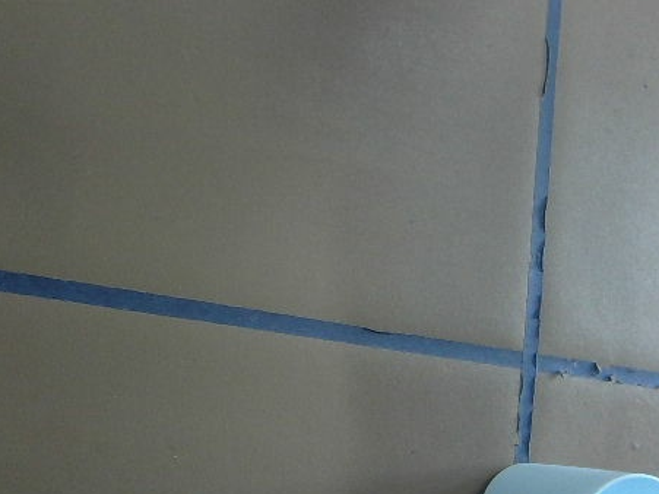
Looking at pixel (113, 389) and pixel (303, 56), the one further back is pixel (303, 56).
